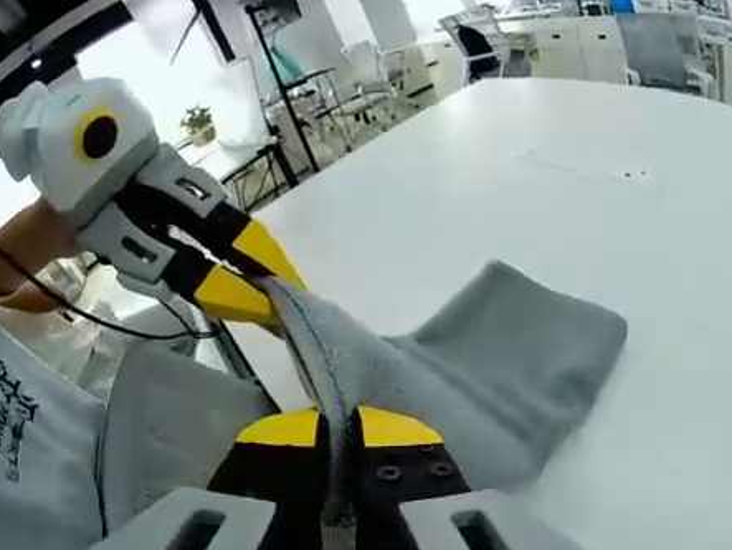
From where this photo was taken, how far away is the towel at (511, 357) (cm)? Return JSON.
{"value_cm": 30.9}
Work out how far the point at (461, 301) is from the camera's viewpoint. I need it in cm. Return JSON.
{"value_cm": 38.5}
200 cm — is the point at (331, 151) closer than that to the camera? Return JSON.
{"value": false}
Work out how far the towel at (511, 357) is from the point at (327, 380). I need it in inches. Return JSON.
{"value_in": 9.6}
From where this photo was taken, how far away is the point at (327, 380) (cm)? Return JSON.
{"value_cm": 12.2}
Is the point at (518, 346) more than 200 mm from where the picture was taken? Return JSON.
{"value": true}
